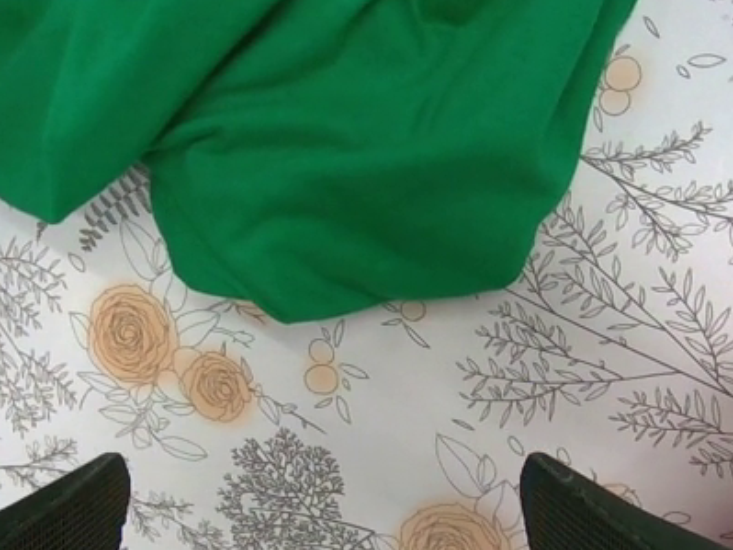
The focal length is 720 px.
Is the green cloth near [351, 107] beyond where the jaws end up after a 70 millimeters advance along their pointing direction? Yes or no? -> yes
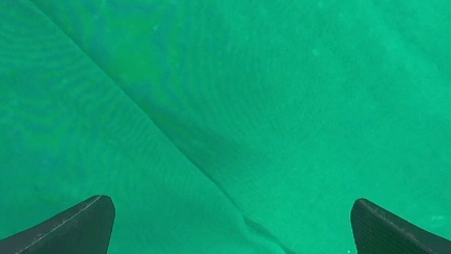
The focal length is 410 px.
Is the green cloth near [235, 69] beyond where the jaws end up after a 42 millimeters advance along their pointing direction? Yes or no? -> yes
